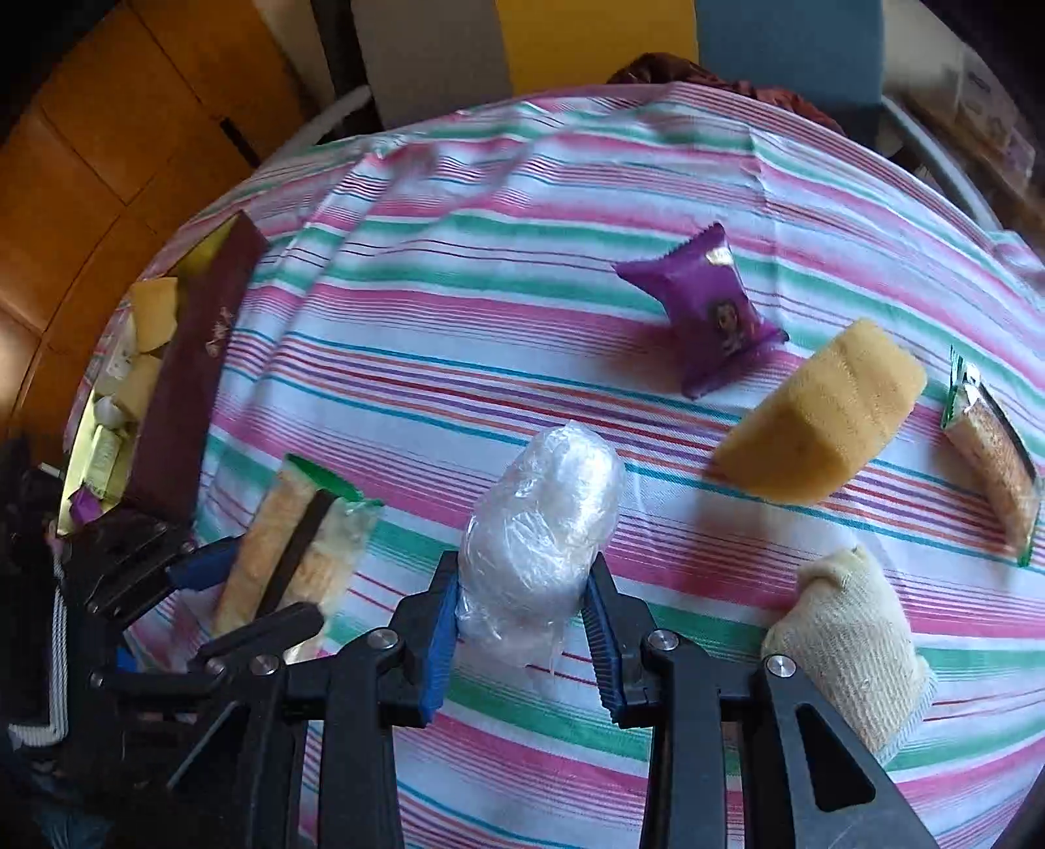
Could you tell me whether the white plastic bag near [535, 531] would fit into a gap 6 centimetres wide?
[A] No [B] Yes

[B] Yes

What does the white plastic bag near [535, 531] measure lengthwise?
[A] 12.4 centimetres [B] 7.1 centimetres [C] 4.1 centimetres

[B] 7.1 centimetres

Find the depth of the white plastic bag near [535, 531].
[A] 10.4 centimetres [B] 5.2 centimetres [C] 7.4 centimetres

[A] 10.4 centimetres

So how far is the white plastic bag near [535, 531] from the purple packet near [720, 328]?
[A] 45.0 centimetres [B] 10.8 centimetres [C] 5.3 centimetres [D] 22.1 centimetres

[B] 10.8 centimetres

